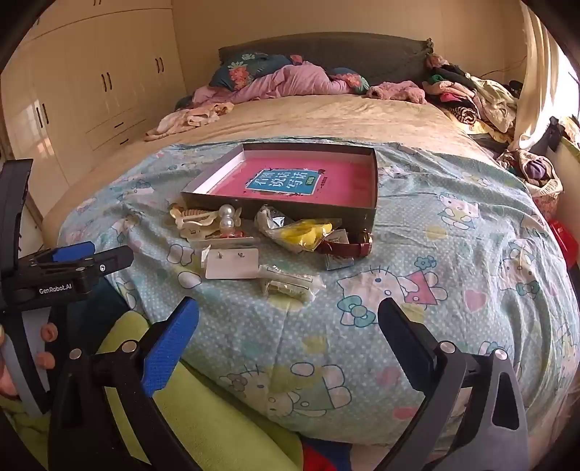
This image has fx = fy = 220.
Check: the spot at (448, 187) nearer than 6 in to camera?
No

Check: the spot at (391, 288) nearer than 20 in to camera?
Yes

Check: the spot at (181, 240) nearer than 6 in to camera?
No

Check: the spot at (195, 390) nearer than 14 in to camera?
Yes

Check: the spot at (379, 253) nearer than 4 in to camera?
No

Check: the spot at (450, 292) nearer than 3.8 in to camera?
No

